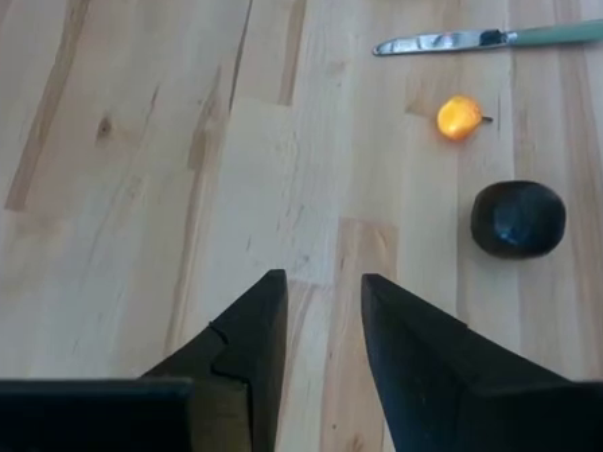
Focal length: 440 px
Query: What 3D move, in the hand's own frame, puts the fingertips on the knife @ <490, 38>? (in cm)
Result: Right by 16.2 centimetres, up by 7.0 centimetres, forward by 29.6 centimetres
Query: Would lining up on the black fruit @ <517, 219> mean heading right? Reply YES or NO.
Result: YES
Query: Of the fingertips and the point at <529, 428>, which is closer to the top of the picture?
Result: The fingertips
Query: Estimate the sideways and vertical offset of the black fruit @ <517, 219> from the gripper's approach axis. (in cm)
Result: Right by 13.5 centimetres, down by 4.1 centimetres
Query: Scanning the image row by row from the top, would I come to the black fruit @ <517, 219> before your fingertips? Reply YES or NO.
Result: YES
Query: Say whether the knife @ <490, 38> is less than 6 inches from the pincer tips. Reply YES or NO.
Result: NO
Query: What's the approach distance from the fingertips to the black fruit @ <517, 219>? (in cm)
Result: Approx. 15.8 centimetres
